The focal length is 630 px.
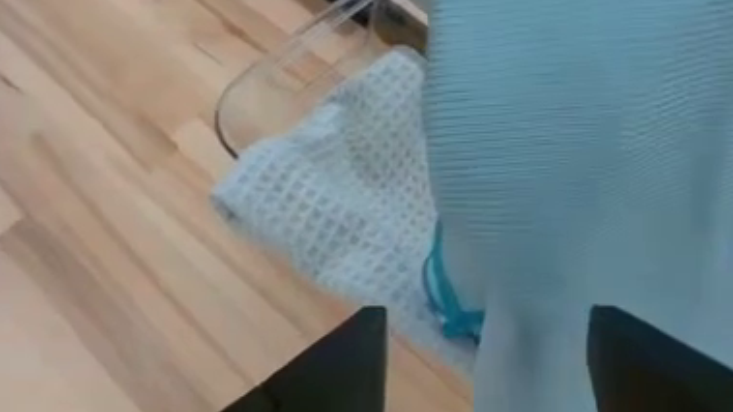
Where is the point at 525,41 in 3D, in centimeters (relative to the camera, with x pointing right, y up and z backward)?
(2.9, 3.0, -11.1)

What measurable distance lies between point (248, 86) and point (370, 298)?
0.241 meters

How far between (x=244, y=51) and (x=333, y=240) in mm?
239

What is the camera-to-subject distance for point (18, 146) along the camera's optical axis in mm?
439

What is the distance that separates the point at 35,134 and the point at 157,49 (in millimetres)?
100

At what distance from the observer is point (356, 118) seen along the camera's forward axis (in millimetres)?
354

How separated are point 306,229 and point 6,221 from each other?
0.238 metres

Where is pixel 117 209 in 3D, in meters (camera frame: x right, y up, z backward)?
(-0.154, -0.003, -0.411)

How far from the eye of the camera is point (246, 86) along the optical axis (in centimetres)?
45.0

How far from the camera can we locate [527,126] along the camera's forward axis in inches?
4.47

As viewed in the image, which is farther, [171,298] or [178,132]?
[178,132]

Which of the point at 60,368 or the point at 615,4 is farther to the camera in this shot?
the point at 60,368

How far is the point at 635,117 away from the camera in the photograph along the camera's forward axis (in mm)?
114

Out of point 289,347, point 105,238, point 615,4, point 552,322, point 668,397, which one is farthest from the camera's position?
point 105,238

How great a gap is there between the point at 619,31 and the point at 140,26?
1.441 ft

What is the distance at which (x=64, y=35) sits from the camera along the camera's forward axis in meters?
0.482

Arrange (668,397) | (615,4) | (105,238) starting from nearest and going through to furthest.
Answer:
(668,397), (615,4), (105,238)

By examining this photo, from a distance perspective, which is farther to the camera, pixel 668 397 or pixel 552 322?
pixel 552 322

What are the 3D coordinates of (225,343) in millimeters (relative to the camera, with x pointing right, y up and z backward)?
(-79, -78, -364)

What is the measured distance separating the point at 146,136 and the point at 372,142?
172 millimetres

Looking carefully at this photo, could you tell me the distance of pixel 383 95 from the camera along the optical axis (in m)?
0.355

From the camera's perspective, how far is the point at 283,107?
0.440m

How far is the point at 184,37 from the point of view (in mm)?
475
